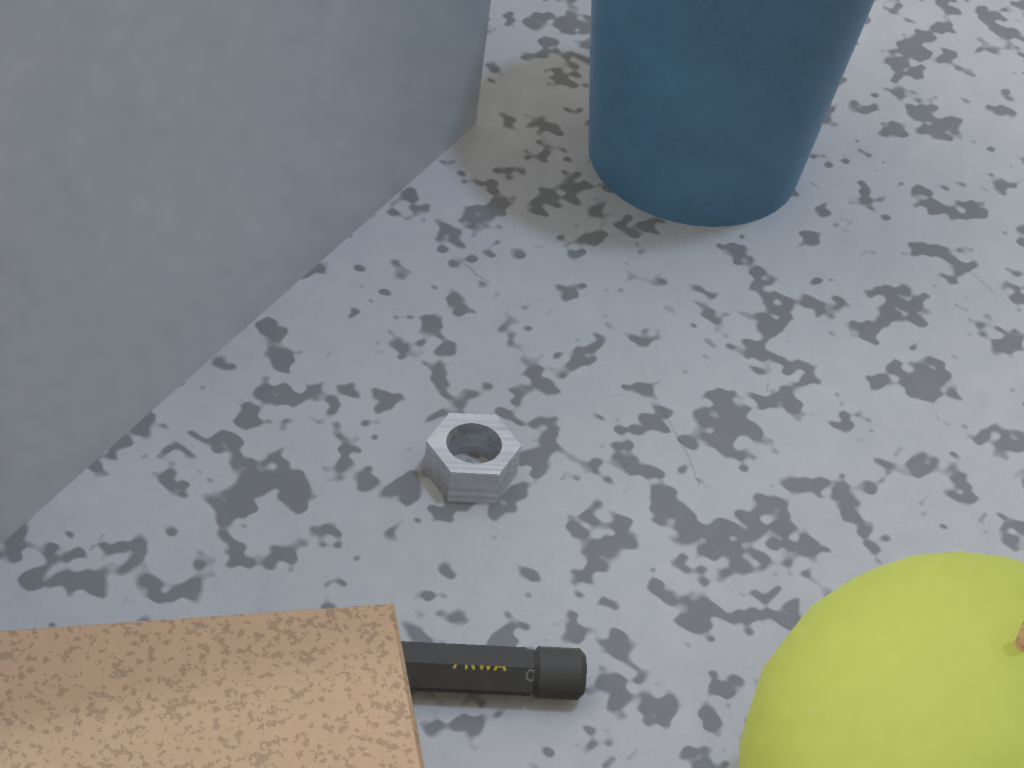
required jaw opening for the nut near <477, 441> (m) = 0.018
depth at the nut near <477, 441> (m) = 0.433
